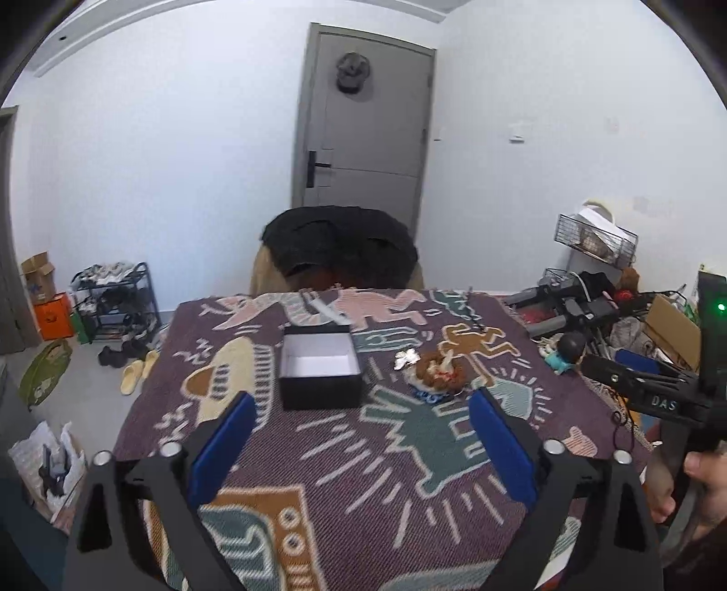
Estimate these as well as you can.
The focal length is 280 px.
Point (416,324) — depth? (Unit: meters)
The camera sees point (416,324) at a depth of 0.573 meters.
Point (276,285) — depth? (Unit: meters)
The camera sees point (276,285) at a depth of 0.715 meters.
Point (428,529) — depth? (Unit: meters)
The camera sees point (428,529) at a depth of 0.211 meters.
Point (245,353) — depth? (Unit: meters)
The camera sees point (245,353) at a depth of 0.433 meters.
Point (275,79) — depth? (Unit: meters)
The camera sees point (275,79) at a depth of 1.175 meters.
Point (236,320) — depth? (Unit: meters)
The camera sees point (236,320) at a depth of 0.515 meters.
